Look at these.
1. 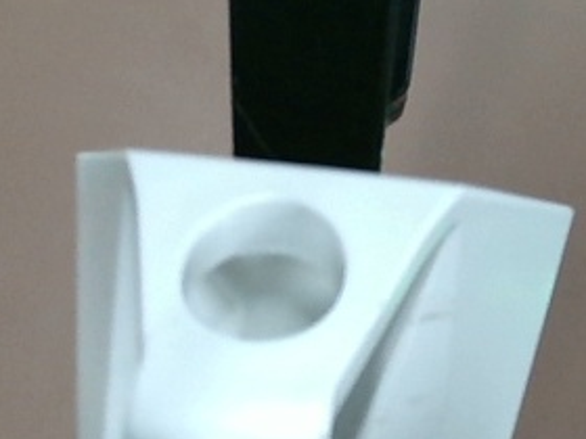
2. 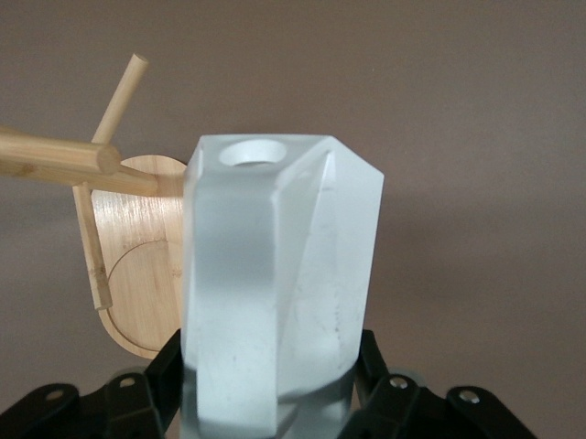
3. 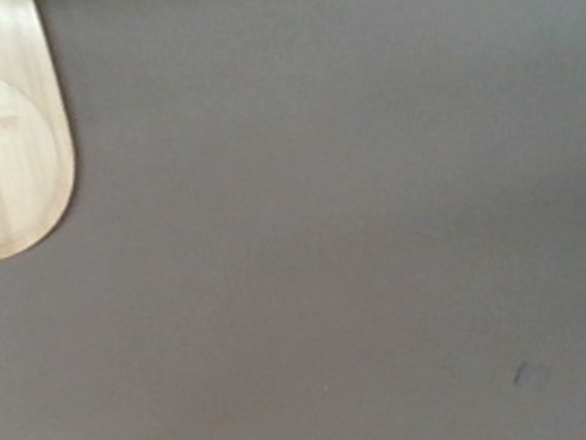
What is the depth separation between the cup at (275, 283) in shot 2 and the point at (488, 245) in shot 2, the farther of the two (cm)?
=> 30.9 centimeters.
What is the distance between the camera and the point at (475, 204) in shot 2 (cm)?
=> 40.9 centimeters.
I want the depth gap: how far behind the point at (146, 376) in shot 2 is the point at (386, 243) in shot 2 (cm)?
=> 28.7 centimeters.
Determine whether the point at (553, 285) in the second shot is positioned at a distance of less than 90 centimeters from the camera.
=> Yes.
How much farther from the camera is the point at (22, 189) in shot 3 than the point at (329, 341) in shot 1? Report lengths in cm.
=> 44.6 centimeters.
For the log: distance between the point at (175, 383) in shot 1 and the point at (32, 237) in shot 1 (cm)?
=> 49.9 centimeters.
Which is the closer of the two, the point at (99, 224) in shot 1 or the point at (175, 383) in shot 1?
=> The point at (175, 383) in shot 1.
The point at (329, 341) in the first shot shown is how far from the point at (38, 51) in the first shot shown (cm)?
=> 58.7 centimeters.
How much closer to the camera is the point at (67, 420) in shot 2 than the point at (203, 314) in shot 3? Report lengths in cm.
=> 49.6 centimeters.
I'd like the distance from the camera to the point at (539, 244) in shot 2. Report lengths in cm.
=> 41.6 centimeters.
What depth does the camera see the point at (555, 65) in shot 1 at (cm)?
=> 71.0 centimeters.
